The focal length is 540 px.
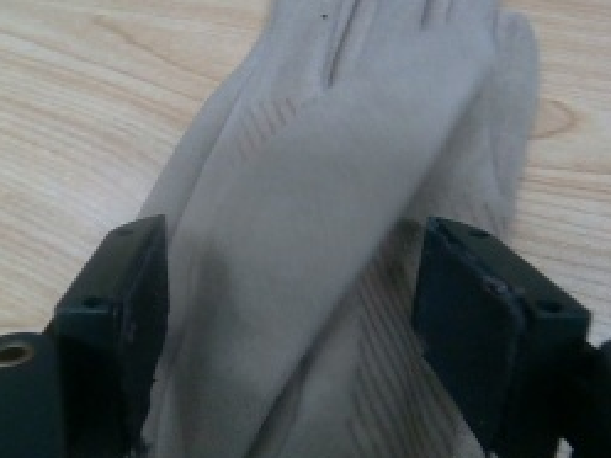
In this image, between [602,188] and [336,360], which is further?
[602,188]

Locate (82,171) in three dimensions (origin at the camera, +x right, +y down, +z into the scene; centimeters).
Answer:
(-5.9, -1.5, 13.5)

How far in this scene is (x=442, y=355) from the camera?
8.6 centimetres

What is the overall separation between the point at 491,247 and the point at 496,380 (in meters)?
0.021

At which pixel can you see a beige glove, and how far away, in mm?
[360,163], 95 mm

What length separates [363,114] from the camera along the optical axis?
0.099 m

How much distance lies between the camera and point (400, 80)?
106 millimetres

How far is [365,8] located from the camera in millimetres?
135

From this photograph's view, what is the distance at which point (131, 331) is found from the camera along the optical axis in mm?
70

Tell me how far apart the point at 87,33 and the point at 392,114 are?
0.111 m

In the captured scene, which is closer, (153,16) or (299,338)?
(299,338)

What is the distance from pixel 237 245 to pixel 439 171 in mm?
42

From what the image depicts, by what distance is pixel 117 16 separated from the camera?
0.164 meters

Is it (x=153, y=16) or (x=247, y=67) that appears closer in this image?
(x=247, y=67)

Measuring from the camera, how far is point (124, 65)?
0.504 ft

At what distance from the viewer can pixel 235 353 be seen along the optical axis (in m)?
0.089

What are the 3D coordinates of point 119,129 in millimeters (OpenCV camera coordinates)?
(-51, -27, 142)

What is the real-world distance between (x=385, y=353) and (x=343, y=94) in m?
0.048
